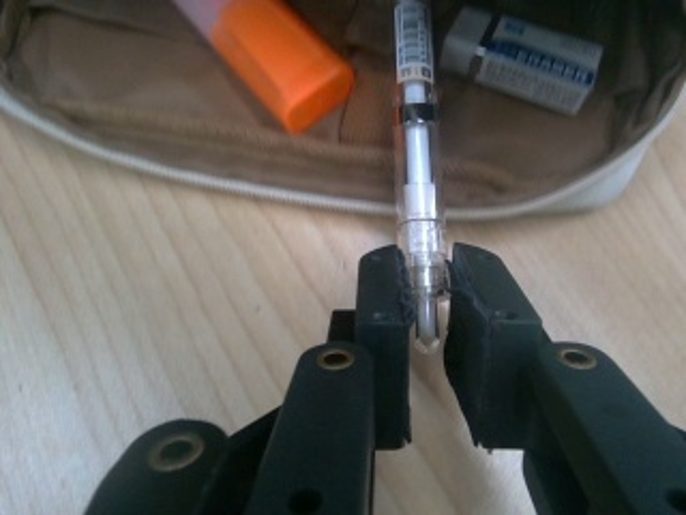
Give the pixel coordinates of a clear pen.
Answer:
[414, 138]

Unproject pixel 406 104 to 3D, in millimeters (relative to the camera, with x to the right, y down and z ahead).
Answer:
(14, -32, 98)

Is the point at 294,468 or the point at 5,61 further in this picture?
the point at 5,61

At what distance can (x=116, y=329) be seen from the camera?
5.03 inches

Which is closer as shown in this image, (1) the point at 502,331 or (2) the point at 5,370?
(1) the point at 502,331

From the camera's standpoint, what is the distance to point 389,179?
0.129 m

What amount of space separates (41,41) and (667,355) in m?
0.210

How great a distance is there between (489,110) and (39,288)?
13.5cm

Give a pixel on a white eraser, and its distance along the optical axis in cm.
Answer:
(522,59), 12.3 cm

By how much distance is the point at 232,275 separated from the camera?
130 mm

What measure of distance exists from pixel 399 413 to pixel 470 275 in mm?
28

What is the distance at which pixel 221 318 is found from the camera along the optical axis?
0.413 feet

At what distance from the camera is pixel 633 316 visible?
0.375ft

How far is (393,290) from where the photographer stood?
0.080 m

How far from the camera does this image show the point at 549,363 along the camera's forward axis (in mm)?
64

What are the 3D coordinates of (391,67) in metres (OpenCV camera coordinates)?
(0.015, -0.057, 0.139)

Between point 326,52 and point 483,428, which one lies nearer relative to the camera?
point 483,428

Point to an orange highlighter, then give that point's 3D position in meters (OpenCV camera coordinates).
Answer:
[275, 54], at (-0.017, -0.053, 0.123)

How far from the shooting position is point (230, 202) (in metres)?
0.139
